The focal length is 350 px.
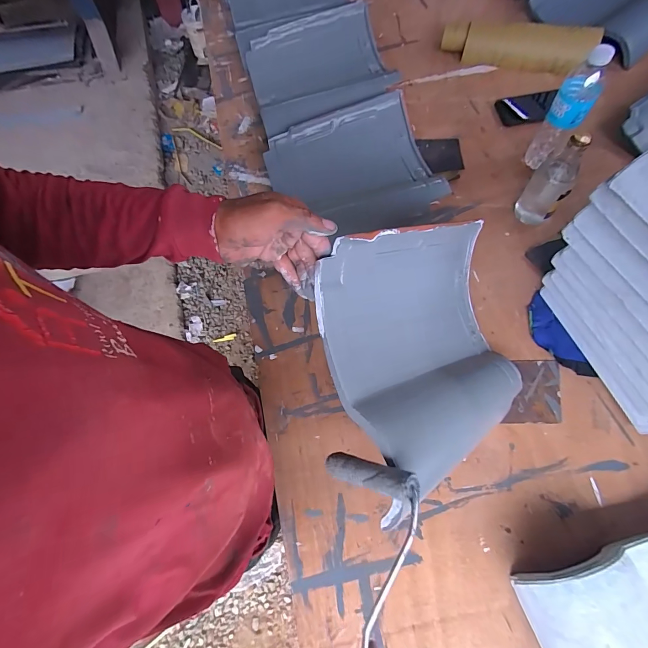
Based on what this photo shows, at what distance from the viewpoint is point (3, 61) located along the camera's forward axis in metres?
1.862

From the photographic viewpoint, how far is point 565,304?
55.2cm

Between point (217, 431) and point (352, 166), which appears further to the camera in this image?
point (352, 166)

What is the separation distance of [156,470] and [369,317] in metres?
0.266

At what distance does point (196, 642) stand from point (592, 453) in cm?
126.7

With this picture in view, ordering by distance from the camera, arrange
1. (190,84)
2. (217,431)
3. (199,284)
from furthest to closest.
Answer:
(190,84), (199,284), (217,431)

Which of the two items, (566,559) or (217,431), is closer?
(217,431)

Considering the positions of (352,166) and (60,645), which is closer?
(60,645)

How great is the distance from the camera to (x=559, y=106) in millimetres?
605

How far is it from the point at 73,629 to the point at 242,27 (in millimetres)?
1174

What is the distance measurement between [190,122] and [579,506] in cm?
226.0

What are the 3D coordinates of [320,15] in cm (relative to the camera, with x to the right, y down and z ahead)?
(-0.9, -75.0, 84.1)

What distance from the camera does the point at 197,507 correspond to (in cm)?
30.9

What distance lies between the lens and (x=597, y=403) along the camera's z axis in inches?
20.94

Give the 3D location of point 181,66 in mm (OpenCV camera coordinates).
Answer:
(-879, -1591, 2134)

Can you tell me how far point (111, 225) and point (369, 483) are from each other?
351mm

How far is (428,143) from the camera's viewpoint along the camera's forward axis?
0.762 metres

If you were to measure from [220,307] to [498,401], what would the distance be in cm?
127.9

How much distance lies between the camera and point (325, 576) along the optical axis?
48.5 centimetres

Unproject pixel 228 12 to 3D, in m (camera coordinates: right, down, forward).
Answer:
(-0.274, -0.891, 0.989)

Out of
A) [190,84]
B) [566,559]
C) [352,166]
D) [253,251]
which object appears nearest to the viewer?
[253,251]

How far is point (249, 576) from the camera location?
1.113 metres

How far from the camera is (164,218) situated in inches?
12.48
